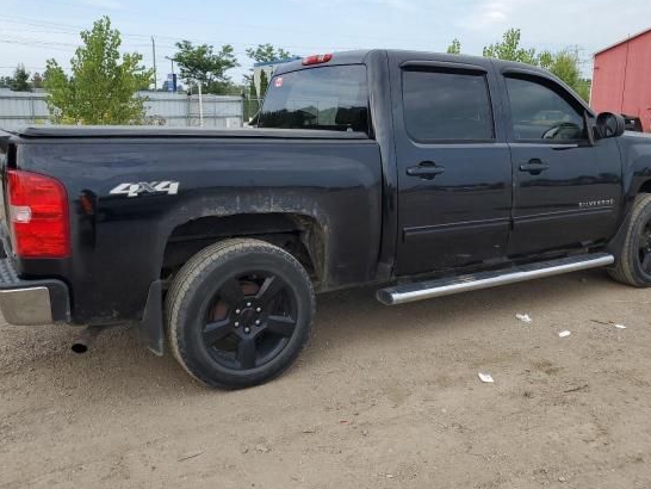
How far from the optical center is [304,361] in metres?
3.79

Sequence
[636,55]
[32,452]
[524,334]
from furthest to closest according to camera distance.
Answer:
[636,55], [524,334], [32,452]

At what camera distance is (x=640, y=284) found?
17.1 feet

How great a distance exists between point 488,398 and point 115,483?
6.34 ft

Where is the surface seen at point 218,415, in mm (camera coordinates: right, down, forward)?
(-550, 883, 3142)

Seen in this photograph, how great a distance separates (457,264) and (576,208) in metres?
1.21

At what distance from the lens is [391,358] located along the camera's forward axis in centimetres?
385

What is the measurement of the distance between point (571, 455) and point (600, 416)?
45 cm

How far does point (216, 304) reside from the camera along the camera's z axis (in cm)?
330

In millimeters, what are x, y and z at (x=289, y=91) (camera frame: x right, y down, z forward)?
(-282, -1193, 4675)

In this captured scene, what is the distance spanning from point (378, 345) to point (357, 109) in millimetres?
1573

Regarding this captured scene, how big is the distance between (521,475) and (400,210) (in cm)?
169

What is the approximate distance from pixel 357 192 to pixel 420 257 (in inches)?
26.8

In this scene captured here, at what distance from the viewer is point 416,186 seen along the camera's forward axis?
12.3 feet

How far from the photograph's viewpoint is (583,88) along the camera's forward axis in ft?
157

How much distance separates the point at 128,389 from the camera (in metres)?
3.44

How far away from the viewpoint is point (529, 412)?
3159 mm

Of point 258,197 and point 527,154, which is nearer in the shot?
point 258,197

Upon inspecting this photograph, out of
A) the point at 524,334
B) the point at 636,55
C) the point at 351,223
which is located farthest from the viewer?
the point at 636,55

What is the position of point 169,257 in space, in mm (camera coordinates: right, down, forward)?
(-876, 70, 3416)

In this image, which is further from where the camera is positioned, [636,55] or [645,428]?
[636,55]

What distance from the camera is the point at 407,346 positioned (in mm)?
4040

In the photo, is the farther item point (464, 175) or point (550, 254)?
point (550, 254)
